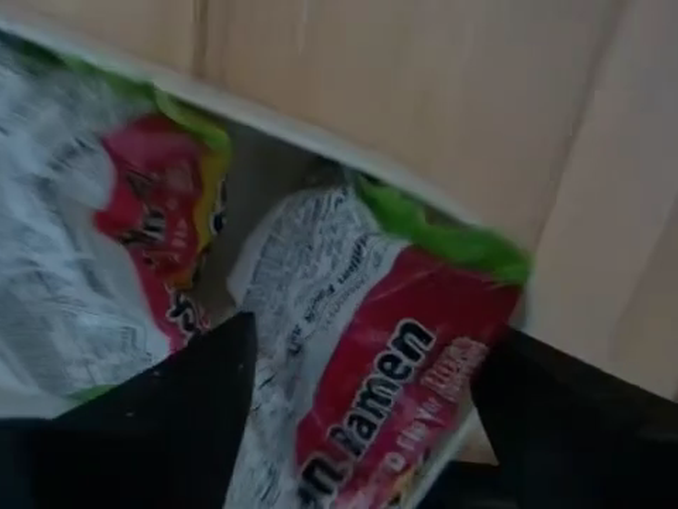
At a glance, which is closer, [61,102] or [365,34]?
[61,102]

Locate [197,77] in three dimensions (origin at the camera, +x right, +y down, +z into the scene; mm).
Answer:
(-48, -60, 154)

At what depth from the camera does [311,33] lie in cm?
14.9

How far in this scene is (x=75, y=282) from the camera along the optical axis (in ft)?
0.424

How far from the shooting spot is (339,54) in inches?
5.98

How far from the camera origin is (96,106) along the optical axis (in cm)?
12.0

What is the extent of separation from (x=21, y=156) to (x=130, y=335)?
0.188ft

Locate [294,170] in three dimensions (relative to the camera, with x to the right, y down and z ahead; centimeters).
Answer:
(-1.6, -3.0, 16.2)

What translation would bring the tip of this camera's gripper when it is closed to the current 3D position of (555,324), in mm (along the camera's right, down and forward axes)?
(85, 10, 86)

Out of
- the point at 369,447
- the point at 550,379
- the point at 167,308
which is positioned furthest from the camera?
the point at 167,308

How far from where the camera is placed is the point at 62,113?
0.388ft

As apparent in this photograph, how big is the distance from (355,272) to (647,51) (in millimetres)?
134

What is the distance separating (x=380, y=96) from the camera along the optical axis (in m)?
0.158

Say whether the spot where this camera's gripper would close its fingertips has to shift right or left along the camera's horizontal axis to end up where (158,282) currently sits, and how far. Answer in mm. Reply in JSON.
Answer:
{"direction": "left", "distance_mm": 58}

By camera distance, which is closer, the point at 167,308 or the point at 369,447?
the point at 369,447

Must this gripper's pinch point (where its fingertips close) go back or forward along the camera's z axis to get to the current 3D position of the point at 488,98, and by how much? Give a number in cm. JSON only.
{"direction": "forward", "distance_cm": 4.9}

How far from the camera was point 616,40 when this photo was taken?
0.498ft

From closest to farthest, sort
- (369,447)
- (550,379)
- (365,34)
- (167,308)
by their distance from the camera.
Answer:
(550,379) < (369,447) < (167,308) < (365,34)

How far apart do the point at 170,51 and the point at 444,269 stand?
12.0 centimetres

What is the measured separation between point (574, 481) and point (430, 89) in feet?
0.414

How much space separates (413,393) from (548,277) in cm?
11.6

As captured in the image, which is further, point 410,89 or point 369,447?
point 410,89

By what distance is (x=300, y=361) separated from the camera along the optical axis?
104 millimetres

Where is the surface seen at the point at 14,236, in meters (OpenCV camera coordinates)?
(-0.092, -0.005, 0.126)

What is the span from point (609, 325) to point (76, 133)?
0.689ft

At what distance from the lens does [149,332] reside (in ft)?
0.432

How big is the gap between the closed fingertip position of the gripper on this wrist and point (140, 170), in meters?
0.076
